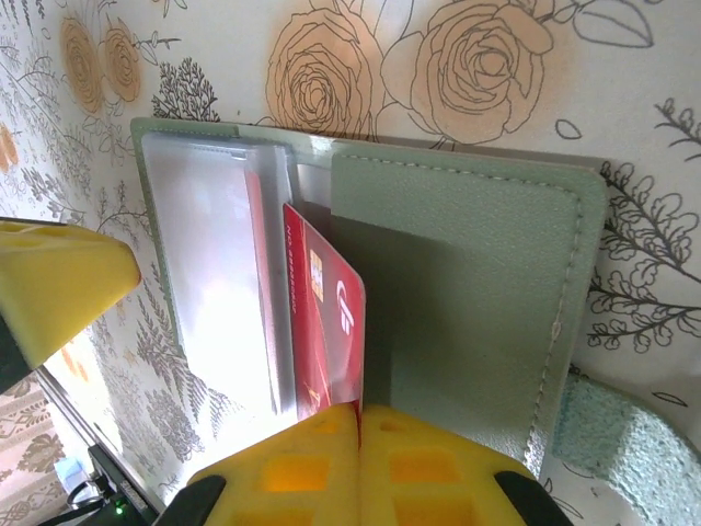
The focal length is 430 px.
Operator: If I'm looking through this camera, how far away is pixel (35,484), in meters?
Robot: The camera is 0.616 m from pixel (35,484).
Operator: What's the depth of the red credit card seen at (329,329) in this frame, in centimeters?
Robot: I'd estimate 10.3 cm.
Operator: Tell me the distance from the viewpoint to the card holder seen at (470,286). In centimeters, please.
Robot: Approximately 8.6 cm.
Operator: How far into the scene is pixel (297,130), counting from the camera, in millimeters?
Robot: I'd estimate 115 mm.
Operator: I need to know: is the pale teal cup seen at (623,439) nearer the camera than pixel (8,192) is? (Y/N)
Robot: Y
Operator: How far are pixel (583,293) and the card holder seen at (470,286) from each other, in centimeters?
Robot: Looks like 2.1 cm.
